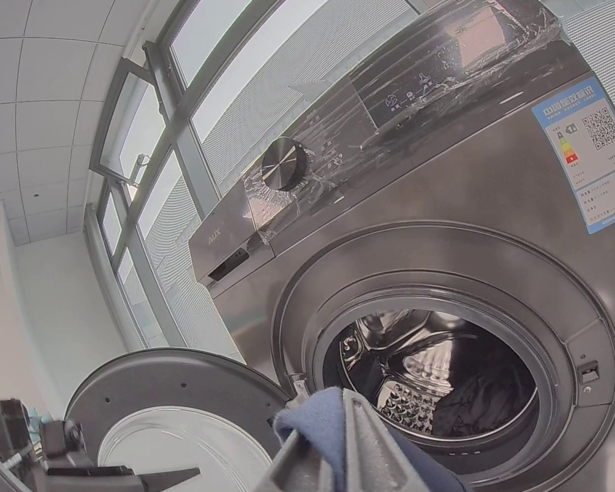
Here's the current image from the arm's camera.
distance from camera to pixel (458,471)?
I'd estimate 25.0 cm.

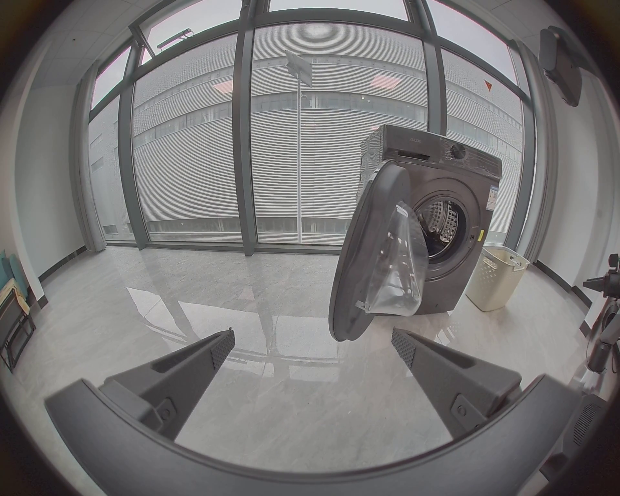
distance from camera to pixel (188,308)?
I'd estimate 79.8 cm.

